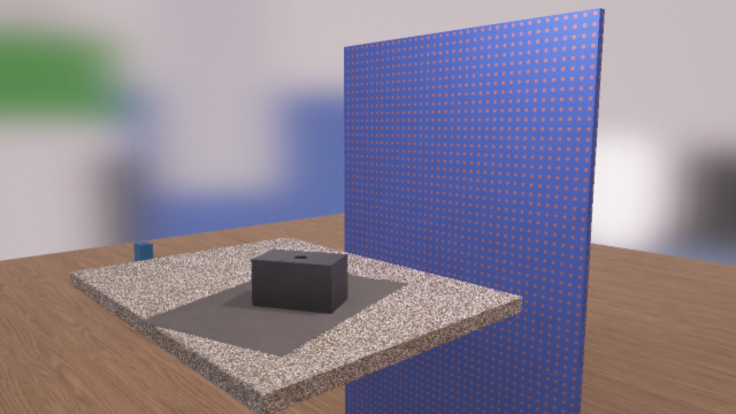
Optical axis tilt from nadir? 82°
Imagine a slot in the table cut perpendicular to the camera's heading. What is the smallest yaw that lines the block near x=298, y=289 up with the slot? 16°
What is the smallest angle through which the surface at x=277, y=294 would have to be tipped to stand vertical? 0°
